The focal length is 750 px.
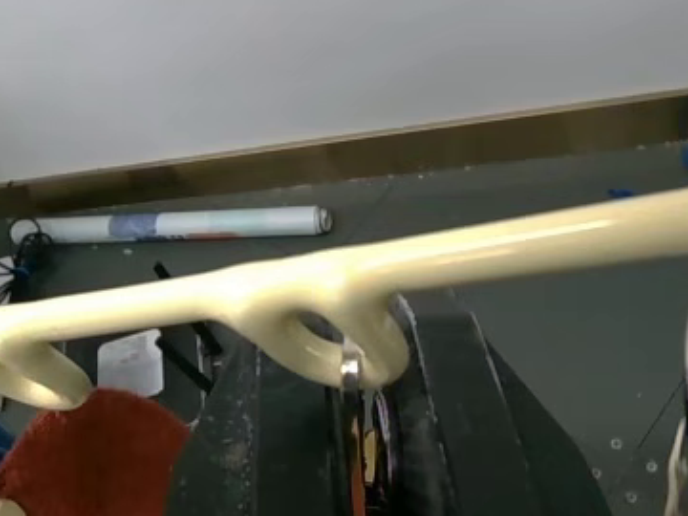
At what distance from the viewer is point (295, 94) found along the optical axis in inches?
38.51

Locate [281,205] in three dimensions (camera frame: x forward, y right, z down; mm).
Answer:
(1132, -96, -81)

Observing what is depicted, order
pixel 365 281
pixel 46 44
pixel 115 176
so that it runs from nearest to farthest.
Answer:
1. pixel 365 281
2. pixel 46 44
3. pixel 115 176

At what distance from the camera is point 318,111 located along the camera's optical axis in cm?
100.7

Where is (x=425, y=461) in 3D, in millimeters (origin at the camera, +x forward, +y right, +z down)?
(66, 7, 17)

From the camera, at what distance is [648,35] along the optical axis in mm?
856

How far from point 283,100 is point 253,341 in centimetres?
95.1

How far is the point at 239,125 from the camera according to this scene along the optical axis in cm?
104.3

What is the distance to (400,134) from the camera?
1022mm

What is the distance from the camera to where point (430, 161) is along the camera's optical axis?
106.3cm

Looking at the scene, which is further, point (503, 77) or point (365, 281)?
point (503, 77)

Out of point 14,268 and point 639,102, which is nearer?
point 639,102

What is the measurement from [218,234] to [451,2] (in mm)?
498

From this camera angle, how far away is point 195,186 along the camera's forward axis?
1169 mm

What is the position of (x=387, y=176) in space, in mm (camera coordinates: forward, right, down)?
(1095, 61, -119)

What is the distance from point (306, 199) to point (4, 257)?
0.555 metres

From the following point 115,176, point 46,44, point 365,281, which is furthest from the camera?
point 115,176

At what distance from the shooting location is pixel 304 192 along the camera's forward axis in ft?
3.701

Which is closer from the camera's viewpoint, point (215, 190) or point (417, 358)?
point (417, 358)

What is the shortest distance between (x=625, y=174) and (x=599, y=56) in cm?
17.2

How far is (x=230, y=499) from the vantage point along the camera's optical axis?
0.203 ft

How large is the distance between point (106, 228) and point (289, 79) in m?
0.433

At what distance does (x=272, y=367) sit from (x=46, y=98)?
105.9 centimetres
